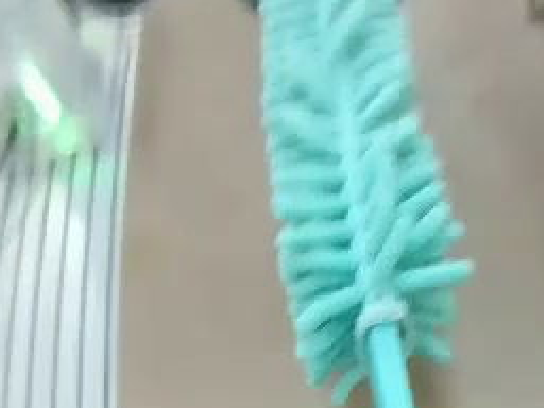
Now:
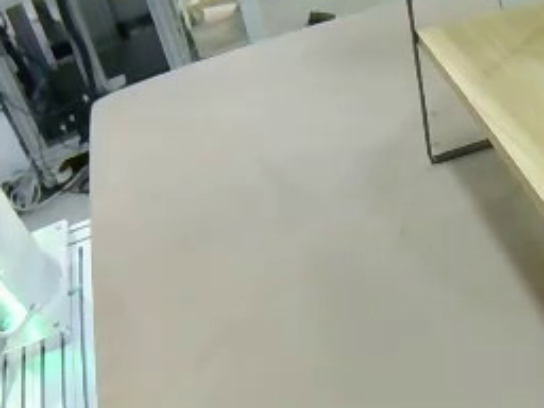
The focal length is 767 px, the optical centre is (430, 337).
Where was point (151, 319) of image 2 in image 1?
[192, 151]
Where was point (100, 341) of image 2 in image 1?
[133, 168]
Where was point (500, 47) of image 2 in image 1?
out of view
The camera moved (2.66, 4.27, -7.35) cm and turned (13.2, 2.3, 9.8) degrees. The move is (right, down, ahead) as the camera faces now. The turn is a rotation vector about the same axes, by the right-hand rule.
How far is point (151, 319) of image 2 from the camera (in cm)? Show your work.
In image 1: (192, 151)
Lens distortion: too large to triangulate
Depth by eye ≈ 72.9 cm
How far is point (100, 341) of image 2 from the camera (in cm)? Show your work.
In image 1: (133, 168)
Lens distortion: too large to triangulate
Depth by eye ≈ 71.9 cm
